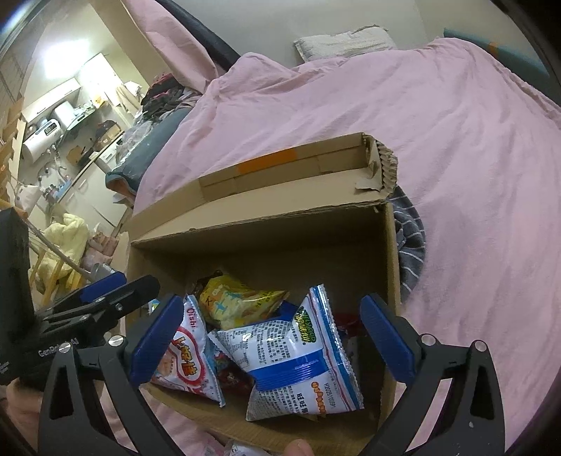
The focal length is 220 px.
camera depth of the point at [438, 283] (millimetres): 185
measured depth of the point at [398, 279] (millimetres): 105
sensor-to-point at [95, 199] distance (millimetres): 1841
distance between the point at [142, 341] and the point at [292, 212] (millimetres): 115
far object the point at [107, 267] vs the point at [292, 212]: point at [107, 267]
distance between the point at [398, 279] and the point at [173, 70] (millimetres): 1072
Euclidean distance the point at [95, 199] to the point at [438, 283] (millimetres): 2796
